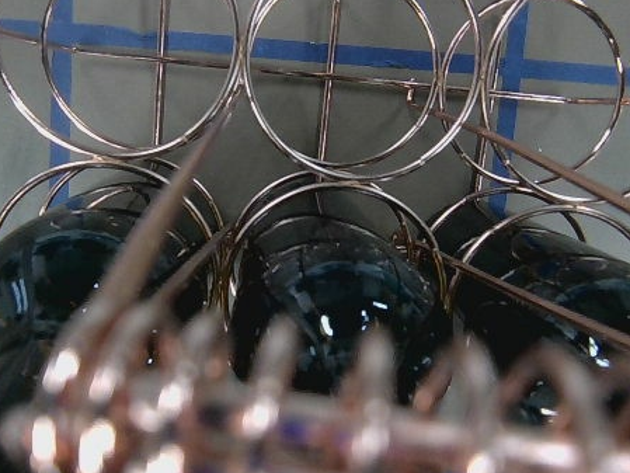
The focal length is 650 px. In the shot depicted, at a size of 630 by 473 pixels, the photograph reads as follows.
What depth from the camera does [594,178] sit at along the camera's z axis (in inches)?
14.25

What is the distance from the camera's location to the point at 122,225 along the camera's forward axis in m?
0.20

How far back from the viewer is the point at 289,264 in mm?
207

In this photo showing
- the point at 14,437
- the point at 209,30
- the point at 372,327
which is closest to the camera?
the point at 14,437

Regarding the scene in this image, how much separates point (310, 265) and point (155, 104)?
177 mm

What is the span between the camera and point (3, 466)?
0.11 metres

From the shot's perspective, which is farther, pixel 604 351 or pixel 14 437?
pixel 604 351

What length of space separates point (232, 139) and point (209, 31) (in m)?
0.06

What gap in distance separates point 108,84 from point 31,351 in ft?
0.72

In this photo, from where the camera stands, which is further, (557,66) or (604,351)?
(557,66)

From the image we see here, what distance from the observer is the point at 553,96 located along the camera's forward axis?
352 mm

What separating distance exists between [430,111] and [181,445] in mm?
212

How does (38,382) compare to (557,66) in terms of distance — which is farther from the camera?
(557,66)

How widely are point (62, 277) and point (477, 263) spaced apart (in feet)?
0.51

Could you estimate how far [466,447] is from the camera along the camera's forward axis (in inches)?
4.71

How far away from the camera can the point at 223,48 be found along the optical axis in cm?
33.4

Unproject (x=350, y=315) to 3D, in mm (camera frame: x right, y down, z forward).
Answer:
(10, 23, 189)

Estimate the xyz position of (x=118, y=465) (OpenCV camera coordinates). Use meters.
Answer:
(-0.036, 0.042, 0.117)

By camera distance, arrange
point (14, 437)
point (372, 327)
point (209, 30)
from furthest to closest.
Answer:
1. point (209, 30)
2. point (372, 327)
3. point (14, 437)

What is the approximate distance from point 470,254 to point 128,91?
0.635 feet

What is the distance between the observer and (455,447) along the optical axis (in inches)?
4.73

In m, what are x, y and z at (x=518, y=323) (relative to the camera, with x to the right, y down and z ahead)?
(0.069, 0.029, 0.220)

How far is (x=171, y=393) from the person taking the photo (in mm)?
120
